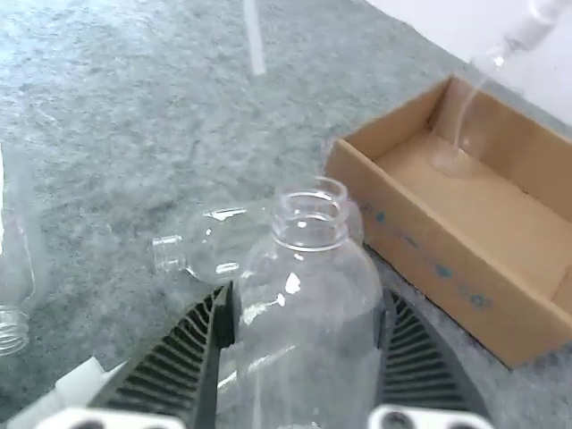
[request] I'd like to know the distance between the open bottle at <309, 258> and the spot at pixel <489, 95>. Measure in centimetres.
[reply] Around 27.7 centimetres, point to point.
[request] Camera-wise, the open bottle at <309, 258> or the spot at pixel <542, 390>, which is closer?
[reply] The closer one is the open bottle at <309, 258>.
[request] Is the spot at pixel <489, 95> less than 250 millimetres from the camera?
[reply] no
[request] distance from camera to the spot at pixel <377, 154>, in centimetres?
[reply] Around 34.9 centimetres.
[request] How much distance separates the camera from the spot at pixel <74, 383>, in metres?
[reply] That's 0.186 metres.
